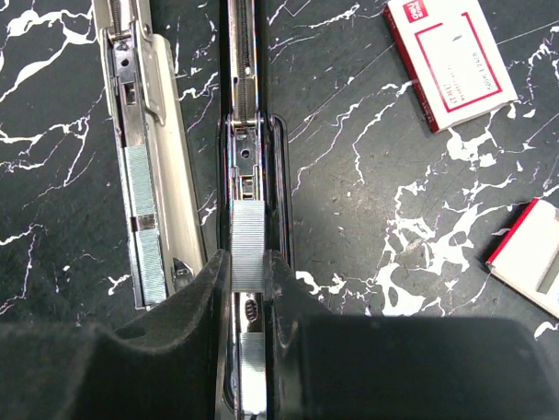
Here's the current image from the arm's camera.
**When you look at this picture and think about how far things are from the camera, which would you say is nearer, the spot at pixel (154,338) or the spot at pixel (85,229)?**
the spot at pixel (154,338)

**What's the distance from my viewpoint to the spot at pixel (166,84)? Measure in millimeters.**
about 208 mm

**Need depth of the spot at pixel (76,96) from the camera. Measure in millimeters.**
about 222 mm

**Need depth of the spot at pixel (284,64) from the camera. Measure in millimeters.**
about 211 mm

